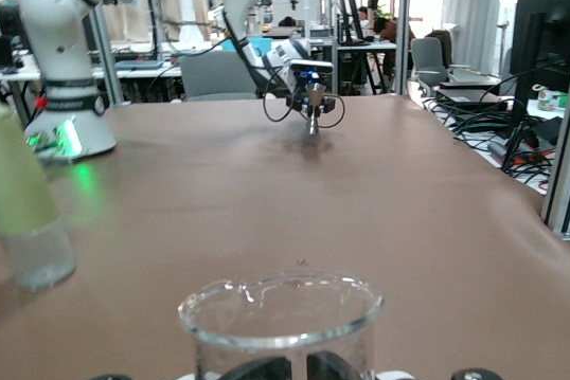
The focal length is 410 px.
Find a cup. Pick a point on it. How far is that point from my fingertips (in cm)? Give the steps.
Where the fingertips would meet: at (301, 348), depth ≈ 16.4 cm
Cup: at (285, 340), depth ≈ 10.1 cm
Ahead = object depth - fingertip depth = 10.1 - 16.4 = -6.3 cm
Right of the fingertips ≈ 0.0 cm
Down from the fingertips ≈ -2.5 cm
Straight-line distance = √(ahead² + right² + down²) = √((-6.3)² + 0.0² + (-2.5)²) = 6.8 cm
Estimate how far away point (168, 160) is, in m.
1.018
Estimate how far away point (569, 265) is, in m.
0.571
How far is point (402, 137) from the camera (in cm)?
116.2
